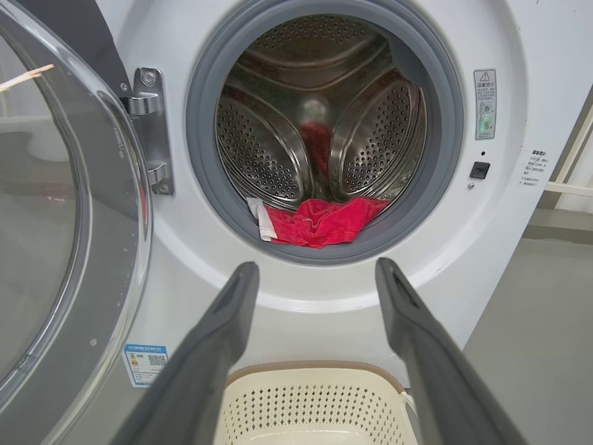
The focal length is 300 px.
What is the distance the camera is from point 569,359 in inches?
25.10

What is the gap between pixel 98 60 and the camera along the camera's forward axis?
240mm

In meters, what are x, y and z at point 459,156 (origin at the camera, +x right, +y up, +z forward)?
(0.198, 0.081, 0.350)

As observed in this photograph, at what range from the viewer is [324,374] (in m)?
0.47

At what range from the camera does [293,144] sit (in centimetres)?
64.8

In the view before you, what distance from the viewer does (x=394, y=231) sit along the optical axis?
400 mm

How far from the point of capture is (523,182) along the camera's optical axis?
34.7 centimetres

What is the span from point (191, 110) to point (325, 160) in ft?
1.25

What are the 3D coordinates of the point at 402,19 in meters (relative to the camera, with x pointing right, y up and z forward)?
(0.102, 0.197, 0.278)

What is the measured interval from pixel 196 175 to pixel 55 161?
14.8 cm

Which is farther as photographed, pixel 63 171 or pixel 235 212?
pixel 235 212

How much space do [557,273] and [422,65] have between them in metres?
1.03

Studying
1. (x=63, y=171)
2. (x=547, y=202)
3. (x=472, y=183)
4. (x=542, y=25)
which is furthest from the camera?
(x=547, y=202)

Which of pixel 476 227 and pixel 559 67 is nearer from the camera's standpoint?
pixel 559 67

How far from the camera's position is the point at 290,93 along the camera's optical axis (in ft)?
1.92

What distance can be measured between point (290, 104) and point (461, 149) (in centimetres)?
36.1

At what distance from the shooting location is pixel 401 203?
404 millimetres

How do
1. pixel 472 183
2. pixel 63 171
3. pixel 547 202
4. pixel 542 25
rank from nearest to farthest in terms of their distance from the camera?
pixel 63 171
pixel 542 25
pixel 472 183
pixel 547 202

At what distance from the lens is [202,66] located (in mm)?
299

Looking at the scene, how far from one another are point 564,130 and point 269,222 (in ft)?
1.22

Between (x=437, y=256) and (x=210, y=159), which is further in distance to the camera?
(x=437, y=256)

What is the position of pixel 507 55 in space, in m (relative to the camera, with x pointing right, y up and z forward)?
(0.220, 0.175, 0.289)

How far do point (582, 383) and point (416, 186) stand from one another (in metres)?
0.64
